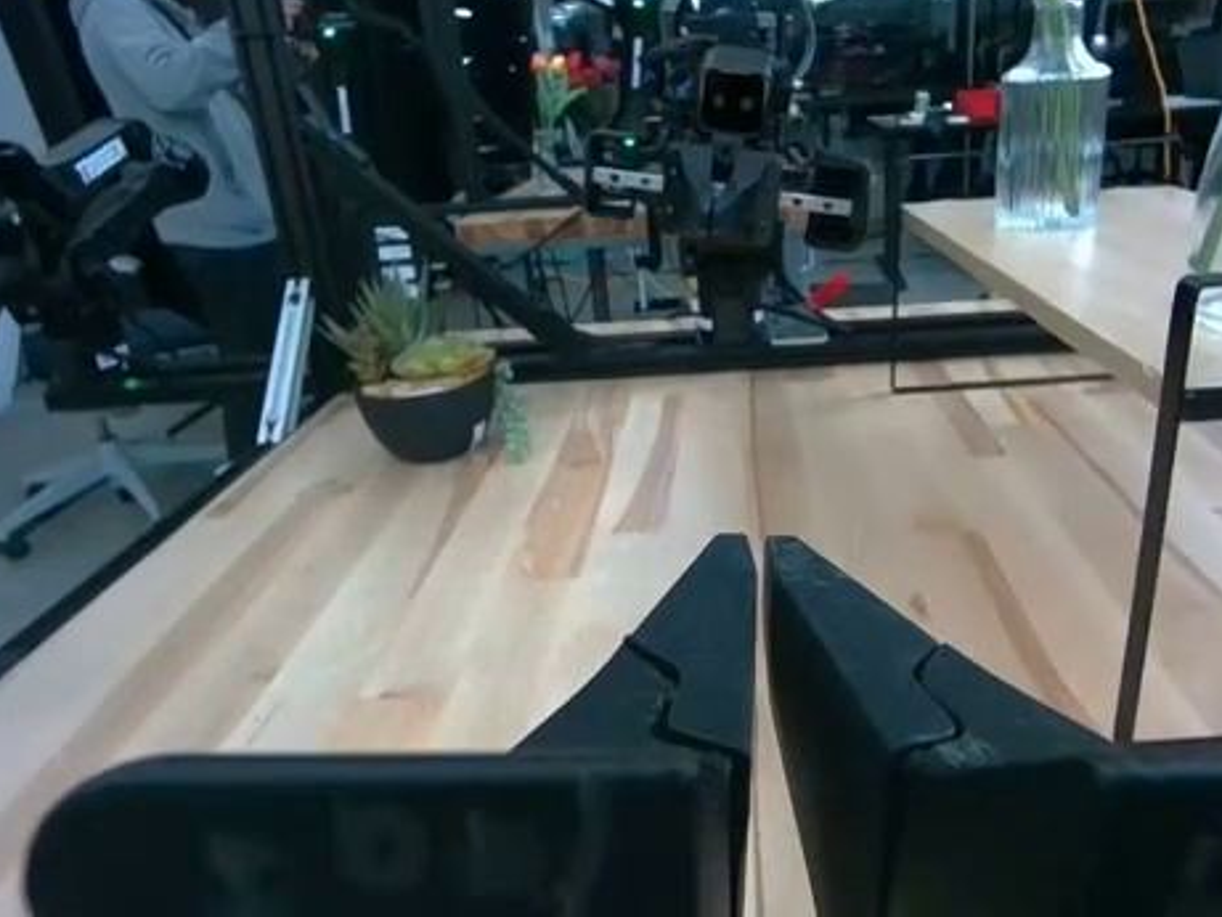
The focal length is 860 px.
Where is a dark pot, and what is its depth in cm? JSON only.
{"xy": [428, 425], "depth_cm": 59.2}
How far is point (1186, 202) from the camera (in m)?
0.550
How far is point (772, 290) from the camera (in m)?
0.780
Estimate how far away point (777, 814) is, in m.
0.308
